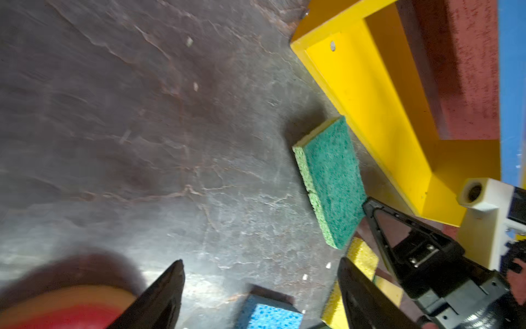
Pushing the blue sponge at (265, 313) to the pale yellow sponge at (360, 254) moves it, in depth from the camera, farther
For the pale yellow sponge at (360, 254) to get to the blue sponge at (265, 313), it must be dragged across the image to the left.
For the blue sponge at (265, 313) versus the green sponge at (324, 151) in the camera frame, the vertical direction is down.
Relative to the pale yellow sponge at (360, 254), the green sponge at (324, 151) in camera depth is closer.
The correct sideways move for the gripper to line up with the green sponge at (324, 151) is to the right.
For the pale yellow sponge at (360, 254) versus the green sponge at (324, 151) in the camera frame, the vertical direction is down.
